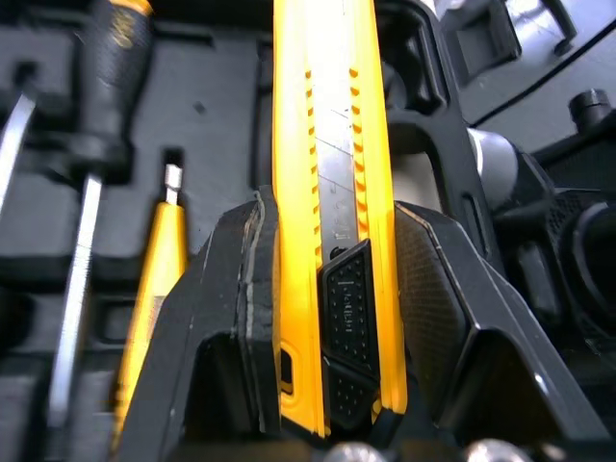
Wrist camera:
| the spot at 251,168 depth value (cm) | 15 |
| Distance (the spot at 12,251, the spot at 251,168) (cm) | 8 |
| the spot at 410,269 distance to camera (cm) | 8 |
